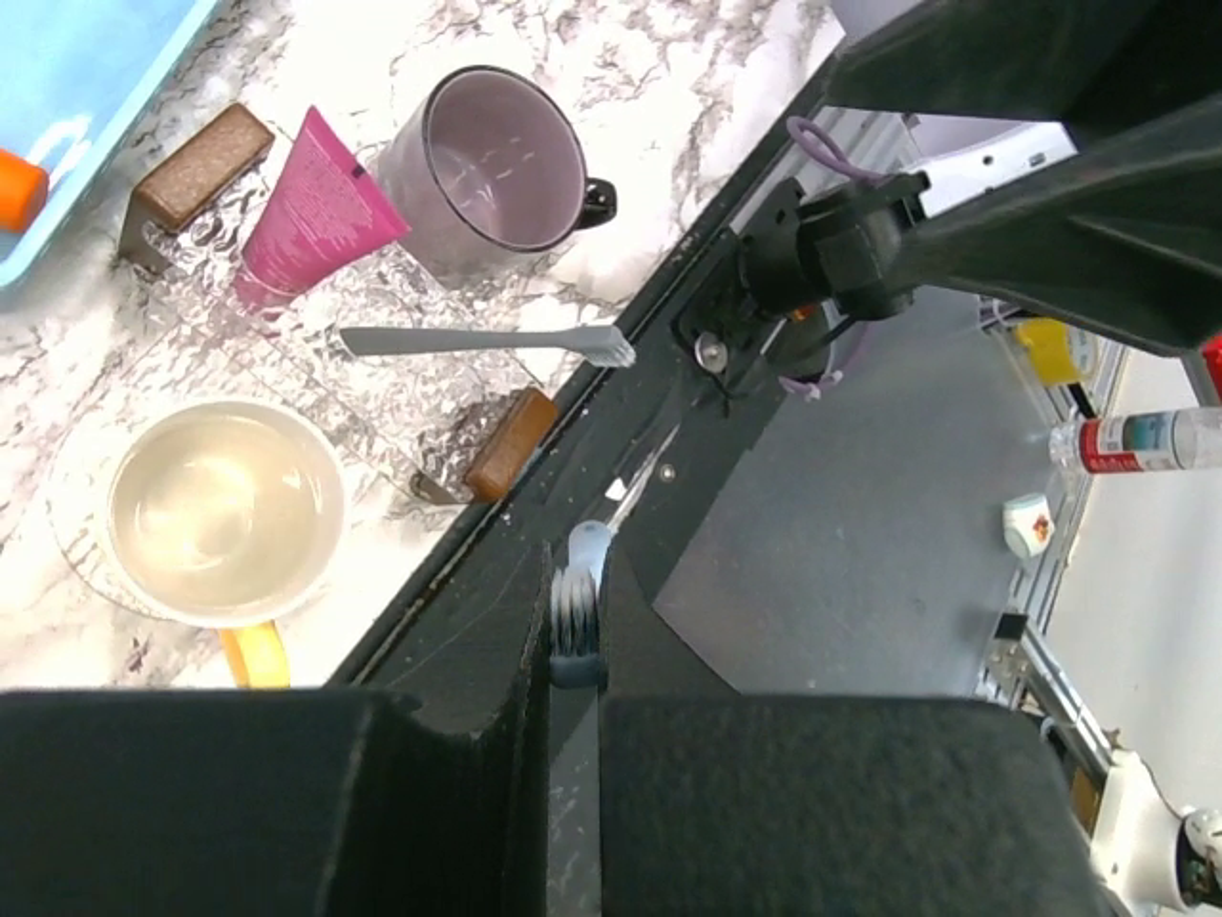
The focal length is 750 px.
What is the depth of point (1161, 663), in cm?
216.6
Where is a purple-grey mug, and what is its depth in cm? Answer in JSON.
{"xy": [489, 186], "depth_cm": 43.2}
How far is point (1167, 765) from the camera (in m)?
1.991
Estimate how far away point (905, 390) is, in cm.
70.2
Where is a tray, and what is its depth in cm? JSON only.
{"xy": [86, 65], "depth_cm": 32.8}
